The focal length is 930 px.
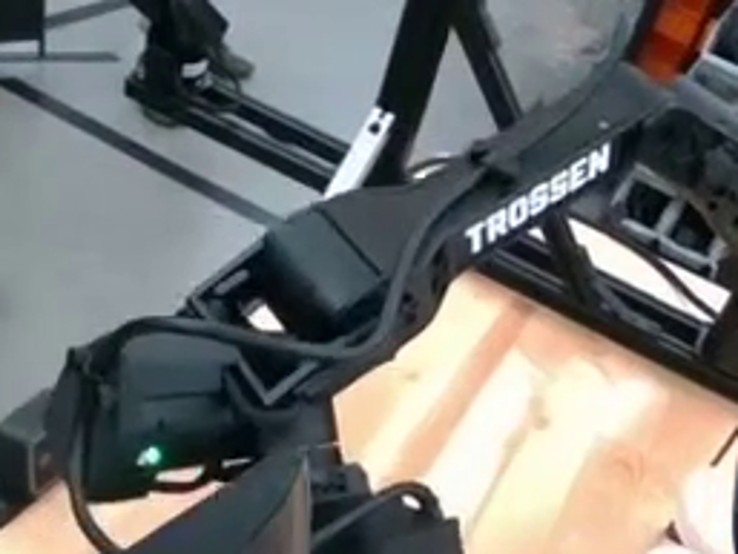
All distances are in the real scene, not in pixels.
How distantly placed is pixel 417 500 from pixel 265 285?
0.395ft

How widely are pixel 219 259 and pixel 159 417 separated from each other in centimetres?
177.8

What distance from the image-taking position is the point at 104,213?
7.121 ft

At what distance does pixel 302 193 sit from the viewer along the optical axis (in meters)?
2.447

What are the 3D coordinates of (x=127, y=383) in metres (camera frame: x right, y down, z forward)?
(-0.097, 0.043, 0.380)

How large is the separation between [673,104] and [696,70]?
6.154ft

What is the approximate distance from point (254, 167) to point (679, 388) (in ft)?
6.027

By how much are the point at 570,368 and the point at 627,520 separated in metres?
0.160

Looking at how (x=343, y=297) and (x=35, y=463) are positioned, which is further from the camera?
(x=35, y=463)

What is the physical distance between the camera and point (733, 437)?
751 millimetres

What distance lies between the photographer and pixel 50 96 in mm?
2516

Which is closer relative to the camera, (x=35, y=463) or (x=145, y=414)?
(x=145, y=414)

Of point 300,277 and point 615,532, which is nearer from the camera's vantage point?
point 300,277

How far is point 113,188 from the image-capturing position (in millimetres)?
2263

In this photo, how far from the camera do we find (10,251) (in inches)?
78.22

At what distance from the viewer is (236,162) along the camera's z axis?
8.209 ft

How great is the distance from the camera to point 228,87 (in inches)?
37.43

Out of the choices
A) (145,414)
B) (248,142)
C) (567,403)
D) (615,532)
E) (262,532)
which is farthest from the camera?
(248,142)

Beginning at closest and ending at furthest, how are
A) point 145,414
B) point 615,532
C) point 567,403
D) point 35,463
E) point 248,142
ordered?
point 145,414
point 35,463
point 615,532
point 567,403
point 248,142

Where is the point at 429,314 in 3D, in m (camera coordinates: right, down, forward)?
(0.029, 0.018, 0.433)

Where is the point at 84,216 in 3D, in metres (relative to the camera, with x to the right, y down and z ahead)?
(-0.635, -0.132, 2.142)

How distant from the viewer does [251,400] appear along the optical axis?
399 millimetres

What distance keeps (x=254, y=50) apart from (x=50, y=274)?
132.0cm
